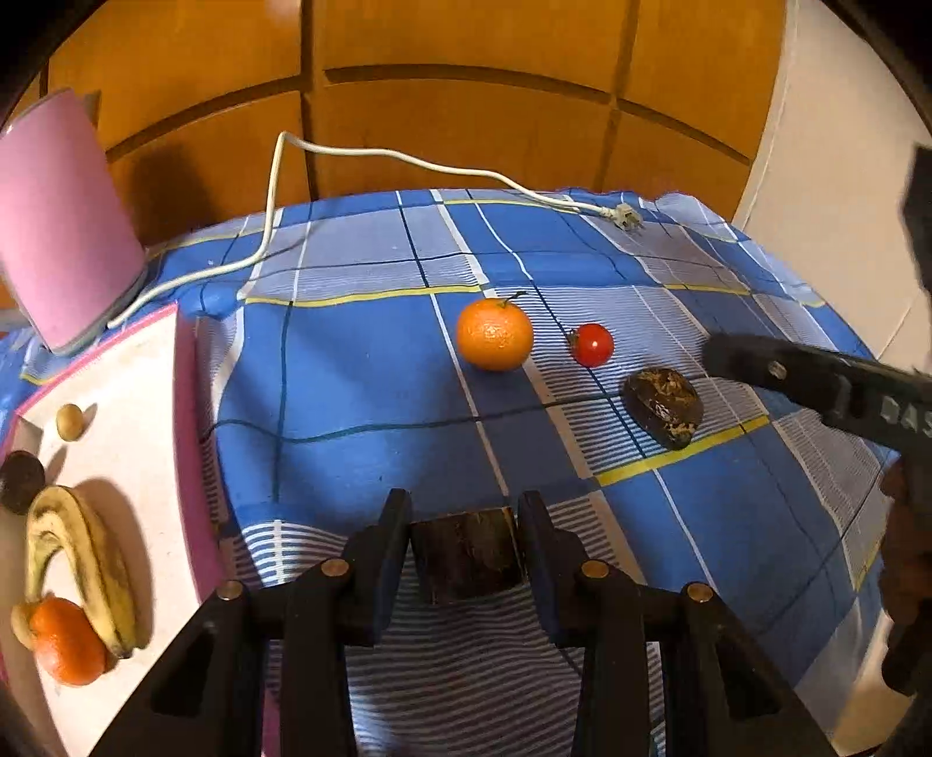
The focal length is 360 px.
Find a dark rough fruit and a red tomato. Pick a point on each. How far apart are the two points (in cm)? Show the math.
Dark rough fruit: at (664, 406), depth ≈ 15.9 cm
Red tomato: at (593, 344), depth ≈ 18.9 cm
Difference across the image ≈ 4.4 cm
Depth difference = 18.9 − 15.9 = 3.0 cm
Straight-line distance = √(difference across the image² + depth difference²) = √(4.4² + 3.0²) = 5.3 cm
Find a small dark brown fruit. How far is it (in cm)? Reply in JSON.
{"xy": [466, 554], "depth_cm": 9.4}
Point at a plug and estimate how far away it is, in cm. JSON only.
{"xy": [627, 219], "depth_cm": 34.8}
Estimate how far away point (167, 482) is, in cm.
12.3
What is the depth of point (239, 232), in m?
0.287
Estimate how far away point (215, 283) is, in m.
0.216
